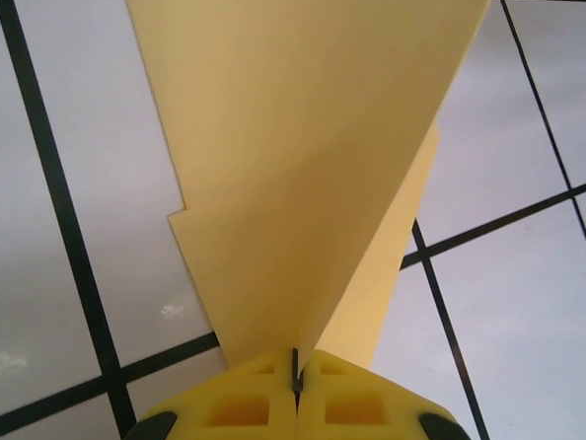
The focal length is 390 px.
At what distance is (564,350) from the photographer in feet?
0.513

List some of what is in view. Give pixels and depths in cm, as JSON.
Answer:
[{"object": "folded yellow paper", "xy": [304, 166], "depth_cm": 11.1}]

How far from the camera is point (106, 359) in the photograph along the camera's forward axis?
0.283 ft

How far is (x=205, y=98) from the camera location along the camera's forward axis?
108 mm

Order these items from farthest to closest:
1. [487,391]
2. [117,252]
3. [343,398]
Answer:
[487,391] > [117,252] > [343,398]

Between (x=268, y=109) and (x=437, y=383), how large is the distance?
101 mm

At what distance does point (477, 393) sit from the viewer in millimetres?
132

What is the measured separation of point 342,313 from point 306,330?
0.050 feet

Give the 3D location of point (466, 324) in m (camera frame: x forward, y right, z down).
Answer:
(0.135, 0.061, 0.036)

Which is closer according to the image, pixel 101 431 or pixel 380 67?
pixel 101 431

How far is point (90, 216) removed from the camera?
91 millimetres

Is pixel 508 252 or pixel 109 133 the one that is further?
pixel 508 252

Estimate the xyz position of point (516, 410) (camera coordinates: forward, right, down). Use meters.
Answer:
(0.138, 0.081, 0.069)

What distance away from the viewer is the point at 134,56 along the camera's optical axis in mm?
103

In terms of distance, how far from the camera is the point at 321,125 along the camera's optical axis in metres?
0.113

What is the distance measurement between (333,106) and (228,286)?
59 millimetres

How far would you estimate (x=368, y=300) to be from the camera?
0.119 metres

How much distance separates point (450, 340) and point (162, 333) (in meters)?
0.094
